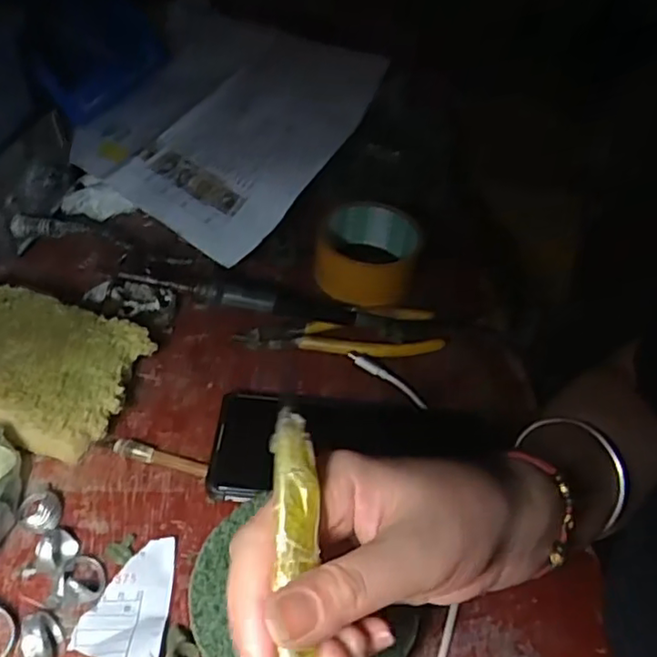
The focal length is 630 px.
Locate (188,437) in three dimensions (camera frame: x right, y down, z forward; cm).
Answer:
(-8.9, 6.9, 40.0)

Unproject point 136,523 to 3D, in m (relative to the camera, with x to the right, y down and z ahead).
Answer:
(-0.108, 0.109, 0.352)

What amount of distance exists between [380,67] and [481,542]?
1.312 ft

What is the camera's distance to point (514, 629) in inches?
12.82

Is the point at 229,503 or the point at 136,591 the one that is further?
the point at 229,503

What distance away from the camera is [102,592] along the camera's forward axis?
0.320 meters

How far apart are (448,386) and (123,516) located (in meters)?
0.233

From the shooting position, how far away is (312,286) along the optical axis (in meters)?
0.518

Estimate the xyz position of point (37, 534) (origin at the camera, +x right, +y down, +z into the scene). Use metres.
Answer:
(-0.157, 0.111, 0.340)

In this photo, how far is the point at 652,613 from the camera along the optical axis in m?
0.297

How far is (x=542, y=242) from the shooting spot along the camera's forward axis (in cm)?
88.2

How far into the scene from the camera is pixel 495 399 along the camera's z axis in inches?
17.66

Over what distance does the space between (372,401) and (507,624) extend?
162 millimetres

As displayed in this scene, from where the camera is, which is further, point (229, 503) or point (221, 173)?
point (221, 173)

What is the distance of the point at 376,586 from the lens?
0.685 feet

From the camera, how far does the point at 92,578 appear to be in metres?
0.328

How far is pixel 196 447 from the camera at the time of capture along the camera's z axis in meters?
0.395

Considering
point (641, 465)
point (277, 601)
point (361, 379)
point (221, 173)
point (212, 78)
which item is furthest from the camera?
point (212, 78)

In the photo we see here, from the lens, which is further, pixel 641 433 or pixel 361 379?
pixel 361 379

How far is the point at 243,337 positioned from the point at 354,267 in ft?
0.336

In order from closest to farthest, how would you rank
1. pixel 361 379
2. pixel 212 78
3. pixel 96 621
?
pixel 96 621
pixel 361 379
pixel 212 78

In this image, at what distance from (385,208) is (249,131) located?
13.7cm
